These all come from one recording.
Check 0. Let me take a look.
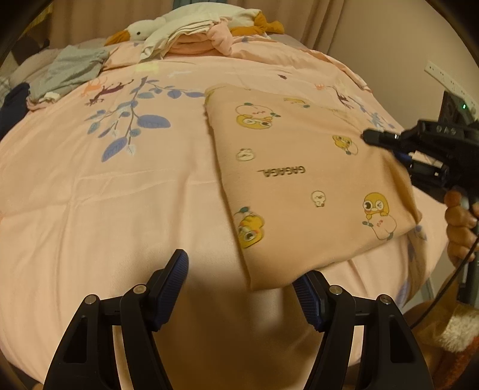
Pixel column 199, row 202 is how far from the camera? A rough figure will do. About 144mm
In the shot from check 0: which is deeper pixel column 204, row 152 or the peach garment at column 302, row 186 Pixel column 204, row 152
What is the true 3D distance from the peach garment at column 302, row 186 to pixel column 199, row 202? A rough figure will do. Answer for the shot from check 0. About 81mm
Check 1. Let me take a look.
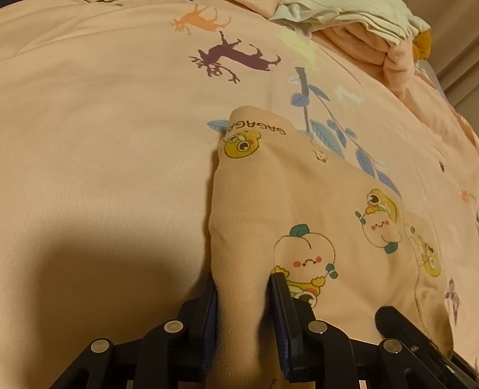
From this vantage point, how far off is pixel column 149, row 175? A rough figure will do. About 130mm
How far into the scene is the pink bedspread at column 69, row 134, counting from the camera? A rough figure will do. About 120mm
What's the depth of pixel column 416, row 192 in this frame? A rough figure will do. About 265mm
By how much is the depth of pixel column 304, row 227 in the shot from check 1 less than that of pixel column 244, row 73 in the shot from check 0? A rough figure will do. 238mm
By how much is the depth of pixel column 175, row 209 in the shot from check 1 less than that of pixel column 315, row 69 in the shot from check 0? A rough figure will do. 385mm
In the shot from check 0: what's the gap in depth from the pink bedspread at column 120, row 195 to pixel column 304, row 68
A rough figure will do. About 372mm
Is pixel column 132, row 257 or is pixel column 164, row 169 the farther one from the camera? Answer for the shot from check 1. Pixel column 164, row 169
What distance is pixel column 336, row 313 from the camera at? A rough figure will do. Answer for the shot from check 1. About 116mm
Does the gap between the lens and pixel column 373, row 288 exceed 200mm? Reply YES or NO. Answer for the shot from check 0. NO
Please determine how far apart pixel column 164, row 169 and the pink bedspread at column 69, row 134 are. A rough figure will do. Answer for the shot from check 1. About 65mm
